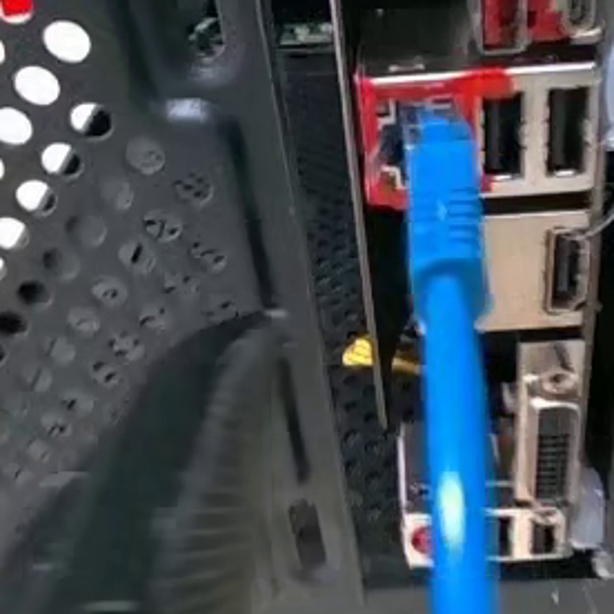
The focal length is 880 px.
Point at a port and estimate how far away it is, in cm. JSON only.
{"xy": [563, 101], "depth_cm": 12.1}
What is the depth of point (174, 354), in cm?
10.1
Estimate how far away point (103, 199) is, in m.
0.120
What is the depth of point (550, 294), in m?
0.140
